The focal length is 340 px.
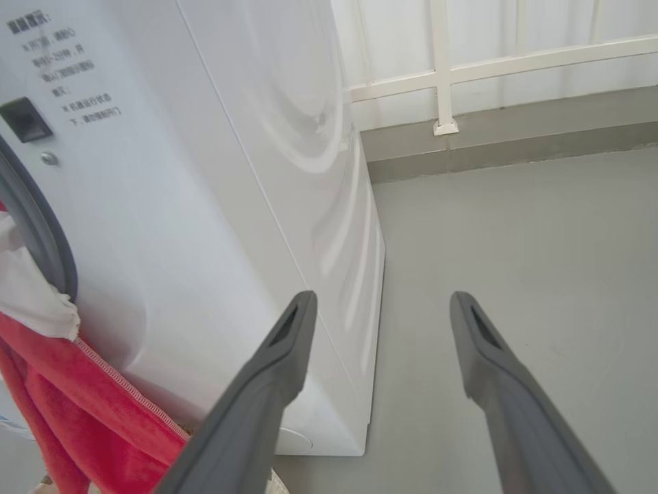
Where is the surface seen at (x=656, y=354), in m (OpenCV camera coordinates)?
(0.446, 0.148, 0.398)

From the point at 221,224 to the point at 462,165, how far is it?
31.14 inches

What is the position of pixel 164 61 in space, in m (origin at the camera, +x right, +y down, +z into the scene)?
(-0.076, -0.086, 0.163)

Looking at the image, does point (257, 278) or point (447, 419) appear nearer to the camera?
point (257, 278)

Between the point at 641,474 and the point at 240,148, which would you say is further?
the point at 641,474

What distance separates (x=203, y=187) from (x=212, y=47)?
82 mm

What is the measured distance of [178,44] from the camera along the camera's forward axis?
17.1 centimetres

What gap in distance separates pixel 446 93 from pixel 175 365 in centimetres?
82.1

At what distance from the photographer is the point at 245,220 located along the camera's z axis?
0.710ft

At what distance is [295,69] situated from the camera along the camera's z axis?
1.015 ft

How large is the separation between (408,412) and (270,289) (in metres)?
0.336

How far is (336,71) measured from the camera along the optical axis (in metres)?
0.447

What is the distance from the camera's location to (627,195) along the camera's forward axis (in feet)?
2.054

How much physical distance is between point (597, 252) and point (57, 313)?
75.0 cm

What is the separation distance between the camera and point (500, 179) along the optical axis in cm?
80.1

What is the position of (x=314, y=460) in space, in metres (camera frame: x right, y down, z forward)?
(-0.018, 0.284, 0.448)

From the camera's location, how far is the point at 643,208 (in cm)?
58.7

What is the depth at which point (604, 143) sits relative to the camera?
2.440 ft

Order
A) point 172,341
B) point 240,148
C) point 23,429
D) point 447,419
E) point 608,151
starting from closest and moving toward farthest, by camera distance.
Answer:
point 240,148 < point 172,341 < point 447,419 < point 23,429 < point 608,151

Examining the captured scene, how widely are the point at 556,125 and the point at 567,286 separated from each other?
50.0 cm

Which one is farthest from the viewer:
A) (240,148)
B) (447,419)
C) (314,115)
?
(447,419)

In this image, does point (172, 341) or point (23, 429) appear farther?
point (23, 429)

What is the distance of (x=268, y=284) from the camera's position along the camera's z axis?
0.234 meters
